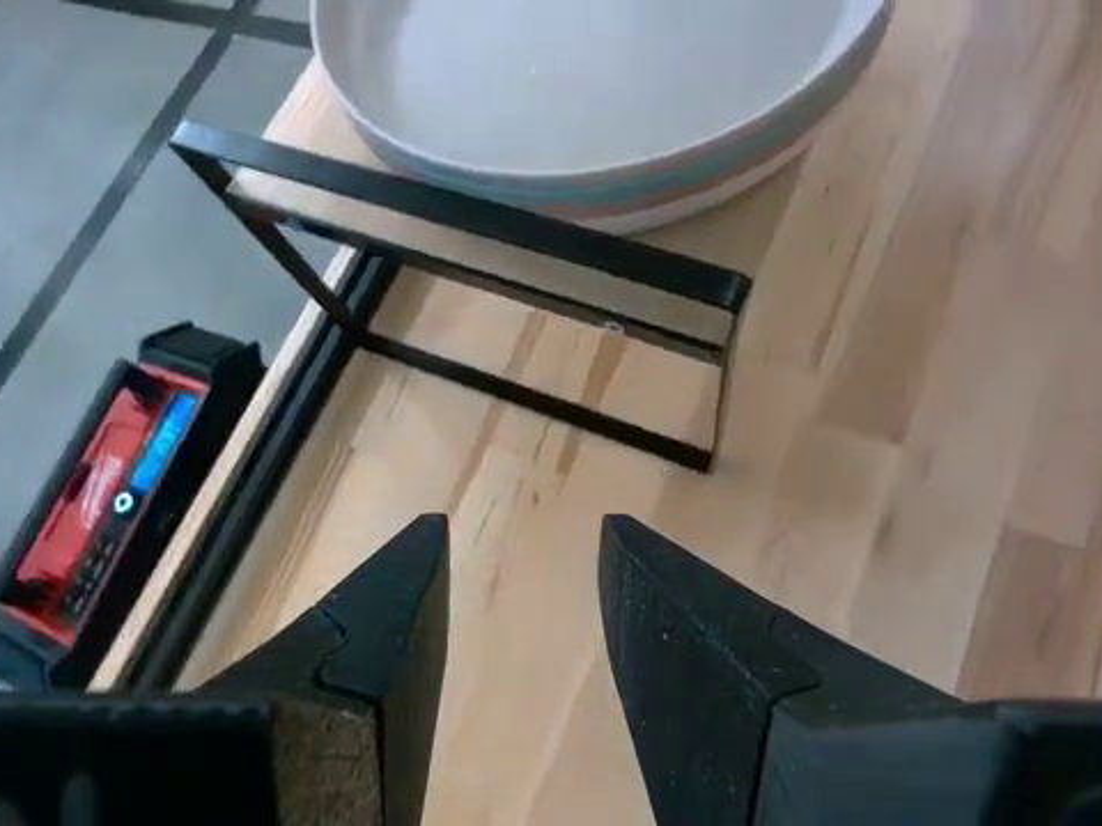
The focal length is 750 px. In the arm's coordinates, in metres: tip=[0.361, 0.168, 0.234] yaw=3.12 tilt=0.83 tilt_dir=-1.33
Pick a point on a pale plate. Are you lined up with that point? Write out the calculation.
Pale plate: pixel (600, 92)
Spot straight below the gripper: (642, 694)
Gap right in the picture ≈ 0.013 m (measured in the arm's xy plane; from this camera angle, the point appears left of the landing spot)
Gap up in the picture ≈ 0.179 m
Picture right, in the arm's axes = (cos(yaw), sin(yaw)) = (cos(3.12), sin(3.12)) = (-1.000, 0.022)
Picture up, in the arm's axes = (-sin(yaw), cos(yaw)) = (-0.022, -1.000)
Move = gap right × picture right + gap up × picture up = 0.013 × (-1.000, 0.022) + 0.179 × (-0.022, -1.000) = (-0.017, -0.179) m
Target = tip + move = (0.361, 0.168) + (-0.017, -0.179) = (0.344, -0.011) m
Distance to move = √((-0.017)² + (-0.179)²) = 0.180 m
Lined up (within 0.02 m)? 0.180 ≥ 0.02, so no
